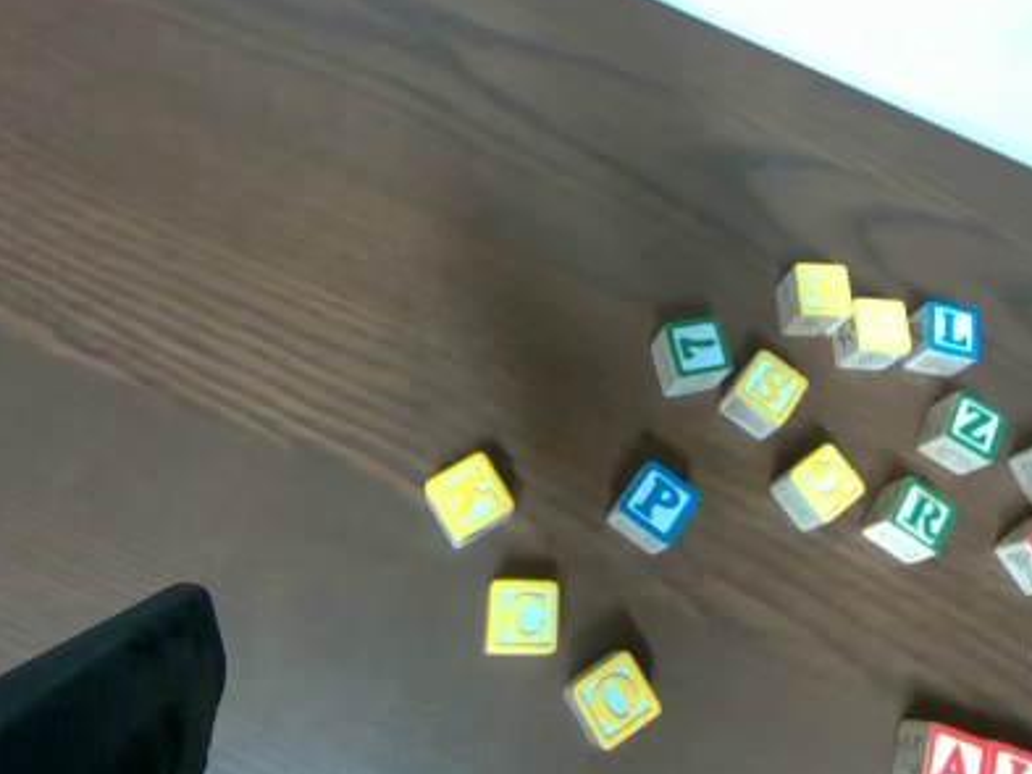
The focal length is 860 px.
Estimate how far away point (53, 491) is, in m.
0.374
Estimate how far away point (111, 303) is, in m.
0.410
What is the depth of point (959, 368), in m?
0.473
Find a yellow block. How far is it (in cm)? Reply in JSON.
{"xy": [471, 502], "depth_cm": 38.0}
